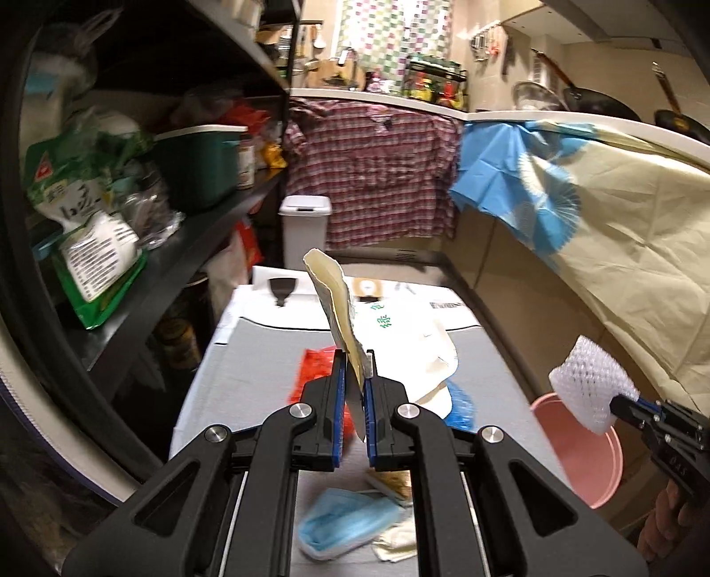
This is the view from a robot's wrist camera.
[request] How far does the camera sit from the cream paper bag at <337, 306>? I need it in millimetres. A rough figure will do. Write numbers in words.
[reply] one hundred twenty millimetres
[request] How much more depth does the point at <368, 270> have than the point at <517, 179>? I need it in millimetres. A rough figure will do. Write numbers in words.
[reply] six hundred thirty-six millimetres
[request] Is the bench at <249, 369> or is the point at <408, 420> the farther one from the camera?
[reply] the bench at <249, 369>
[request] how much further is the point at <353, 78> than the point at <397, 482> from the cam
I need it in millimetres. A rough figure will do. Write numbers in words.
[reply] one thousand twenty-three millimetres
